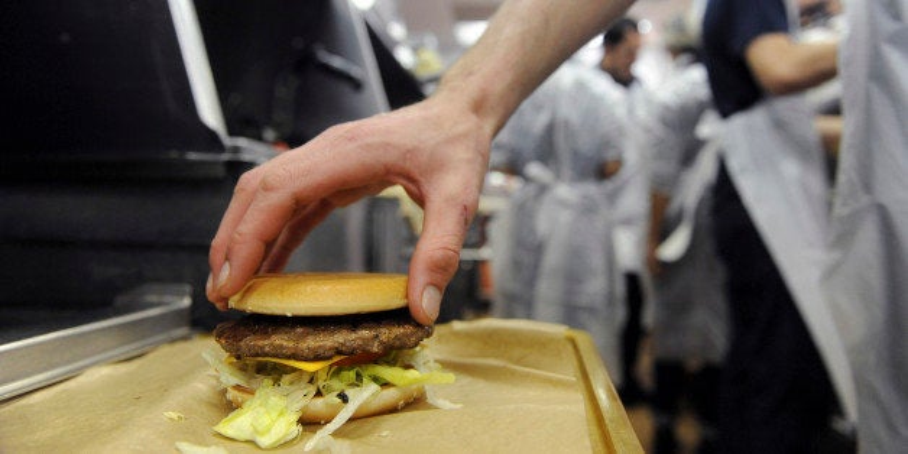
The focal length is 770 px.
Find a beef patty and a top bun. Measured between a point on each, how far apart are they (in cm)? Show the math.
Beef patty: pixel (321, 334), depth: about 39.3 cm
Top bun: pixel (321, 294), depth: about 39.2 cm
Offset across the image: about 2.1 cm
Depth offset = 39.3 - 39.2 = 0.1 cm
Distance = sqrt(offset across the image^2 + depth offset^2) = sqrt(2.1^2 + 0.1^2) = 2.1 cm
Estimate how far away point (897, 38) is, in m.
0.448
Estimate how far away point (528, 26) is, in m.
0.449
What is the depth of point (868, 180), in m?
0.466
